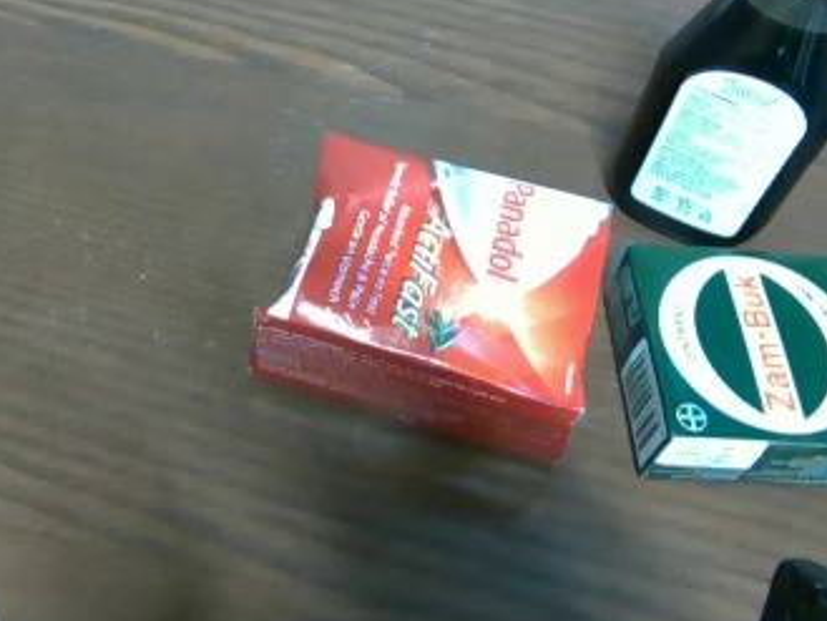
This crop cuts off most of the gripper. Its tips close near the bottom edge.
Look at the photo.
The fingertips would draw even with the red Panadol box near (431, 318) after a forward move of 4.5 in.
With respect to the fingers, the red Panadol box near (431, 318) is located on the right.
Distance from the claw tips to the green Zam-Buk box near (755, 383) is estimated at 6.2 in.
